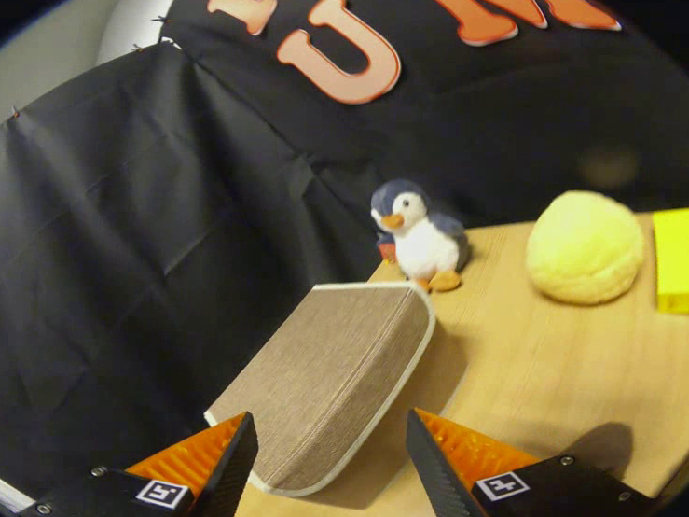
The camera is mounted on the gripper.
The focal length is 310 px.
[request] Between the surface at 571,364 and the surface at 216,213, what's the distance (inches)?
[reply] Roughly 35.6 inches.
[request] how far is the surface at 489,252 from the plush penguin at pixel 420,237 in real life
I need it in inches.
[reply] Roughly 5.2 inches.
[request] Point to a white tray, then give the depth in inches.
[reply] White tray not visible.
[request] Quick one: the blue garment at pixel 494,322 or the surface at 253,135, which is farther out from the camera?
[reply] Not visible.
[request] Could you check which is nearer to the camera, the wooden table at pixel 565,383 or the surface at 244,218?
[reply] The wooden table at pixel 565,383.
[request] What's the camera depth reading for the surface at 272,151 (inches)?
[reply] Roughly 35.7 inches.
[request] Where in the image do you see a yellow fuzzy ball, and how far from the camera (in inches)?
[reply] 585,246, 11.1 inches
